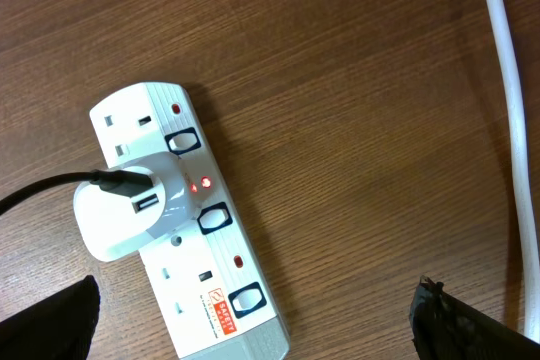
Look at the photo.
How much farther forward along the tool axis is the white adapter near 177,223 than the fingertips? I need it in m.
approximately 0.082 m
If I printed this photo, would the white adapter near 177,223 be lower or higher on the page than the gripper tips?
higher
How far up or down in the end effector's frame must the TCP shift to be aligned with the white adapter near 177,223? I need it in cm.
down 2.6 cm
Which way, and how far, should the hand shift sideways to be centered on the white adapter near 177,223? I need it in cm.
left 4.4 cm
